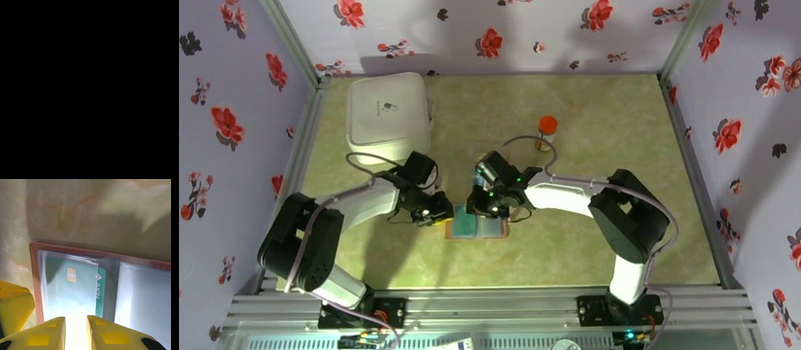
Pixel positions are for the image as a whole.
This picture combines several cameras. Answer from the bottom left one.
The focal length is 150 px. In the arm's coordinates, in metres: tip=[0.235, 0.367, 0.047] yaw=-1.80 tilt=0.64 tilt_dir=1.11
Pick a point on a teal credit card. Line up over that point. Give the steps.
Teal credit card: at (68, 287)
Going straight down, the gripper lands at: (96, 303)
Gap right in the picture ≈ -0.026 m
Gap up in the picture ≈ 0.007 m
Picture right, in the arm's axes = (cos(yaw), sin(yaw)) = (cos(-1.80), sin(-1.80)) = (-0.227, -0.974)
Picture up, in the arm's axes = (-sin(yaw), cos(yaw)) = (0.974, -0.227)
Move = gap right * picture right + gap up * picture up = -0.026 * (-0.227, -0.974) + 0.007 * (0.974, -0.227) = (0.013, 0.024) m
Goal = tip + move = (0.235, 0.367) + (0.013, 0.024) = (0.248, 0.391) m
Length of the move = sqrt(0.013^2 + 0.024^2) = 0.027 m
Lined up to begin with (within 0.02 m)? 0.027 >= 0.02, so no
